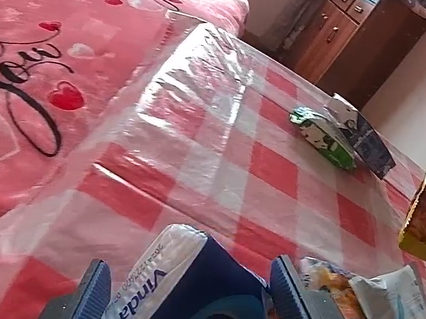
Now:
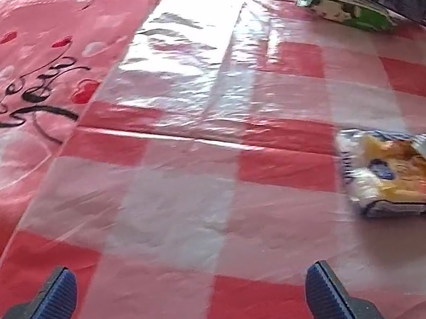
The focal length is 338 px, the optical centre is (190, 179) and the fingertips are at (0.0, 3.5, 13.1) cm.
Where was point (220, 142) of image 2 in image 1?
[218, 233]
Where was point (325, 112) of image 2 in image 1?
[292, 232]
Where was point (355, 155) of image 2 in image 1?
[312, 279]
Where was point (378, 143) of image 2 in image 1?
[328, 273]
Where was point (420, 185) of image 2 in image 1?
[347, 312]
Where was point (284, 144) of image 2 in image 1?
[262, 251]
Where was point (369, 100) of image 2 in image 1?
[323, 231]
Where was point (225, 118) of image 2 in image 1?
[223, 212]
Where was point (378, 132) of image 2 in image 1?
[328, 263]
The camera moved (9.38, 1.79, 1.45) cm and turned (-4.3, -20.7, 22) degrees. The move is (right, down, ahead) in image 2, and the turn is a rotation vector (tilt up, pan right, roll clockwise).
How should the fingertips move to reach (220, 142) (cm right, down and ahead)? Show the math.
In image 1: (218, 233)
Lens distortion: small
Without the rotation = (218, 233) rotated by (4.3, 20.7, -22) degrees = (363, 171)
Shift in x = 363 - 220 = 143 px
Pixels from centre = 363 - 190 = 173 px
Depth = (focal length * move right - pixels from centre * move ahead) / shift = (338 * 9.38 - 173 * 1.45) / 143 = (3170.44 - 250.85) / 143 = 2919.59 / 143 = 20.4 cm
Right of the camera = (x - centre x) * depth / focal length = (220 - 190) * 20.4 / 338 = 1.8 cm
Down from the camera = (y - centre y) * depth / focal length = (142 - 179) * 20.4 / 338 = -2.2 cm
Offset = (right, down, depth) - fingertips = (1.8, -2.2, 20.4) - (0.0, 3.5, 13.1) = (1.8, -5.7, 7.3) cm
Would closing now pinch that exact spot? no
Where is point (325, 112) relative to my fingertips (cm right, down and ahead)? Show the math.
In image 1: (292, 232)
Lens distortion: large, but it mostly cancels out here
Without the rotation = (292, 232) rotated by (4.3, 20.7, -22) degrees = (456, 138)
Shift in x = 456 - 325 = 131 px
Pixels from centre = 456 - 190 = 266 px
Depth = (focal length * move right - pixels from centre * move ahead) / shift = (338 * 9.38 - 266 * 1.45) / 131 = (3170.44 - 385.7) / 131 = 2784.74 / 131 = 21.3 cm
Right of the camera ≈ 9.1 cm
Down from the camera ≈ -4.5 cm
Offset = (right, down, depth) - fingertips = (9.1, -4.5, 21.3) - (0.0, 3.5, 13.1) = (9.1, -8.0, 8.2) cm
Would closing now pinch that exact spot? no
